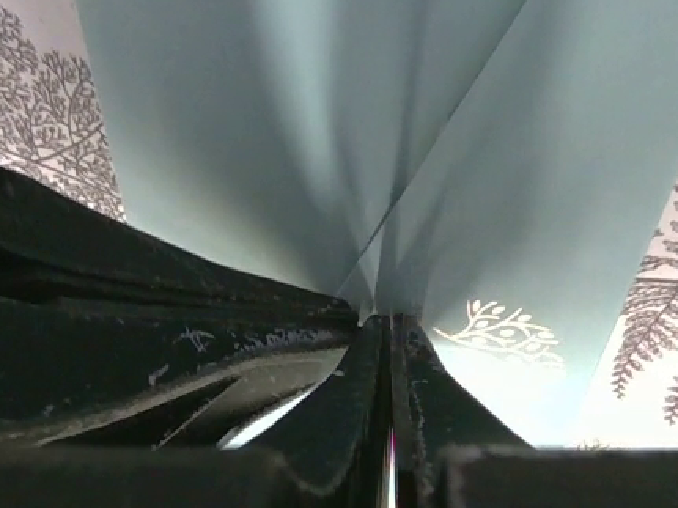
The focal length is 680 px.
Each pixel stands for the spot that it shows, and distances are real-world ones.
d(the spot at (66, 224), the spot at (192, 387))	2.9 cm
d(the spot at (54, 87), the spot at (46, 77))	0.2 cm
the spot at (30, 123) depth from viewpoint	15.5 cm
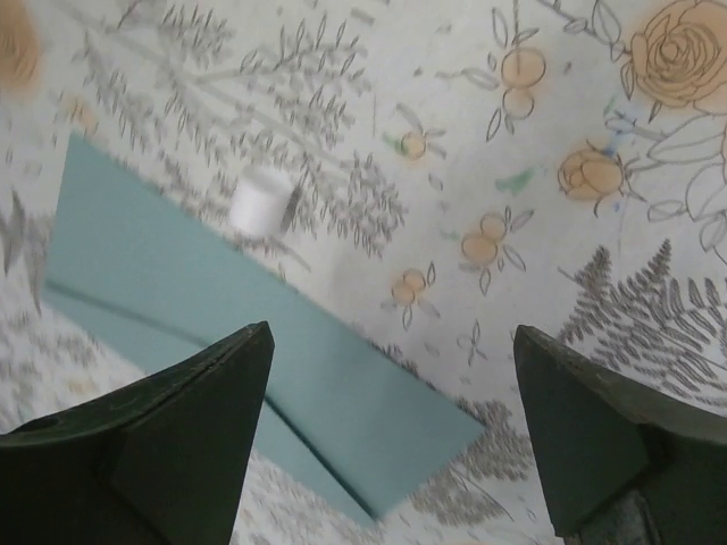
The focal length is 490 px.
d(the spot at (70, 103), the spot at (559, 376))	21.7 cm
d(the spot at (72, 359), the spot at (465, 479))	23.7 cm
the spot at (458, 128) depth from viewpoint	15.7 cm
